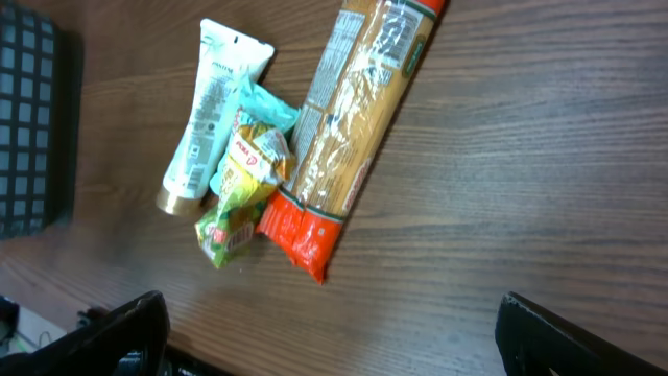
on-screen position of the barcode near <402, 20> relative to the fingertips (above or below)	above
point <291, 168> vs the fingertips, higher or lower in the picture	higher
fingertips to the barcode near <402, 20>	234 millimeters
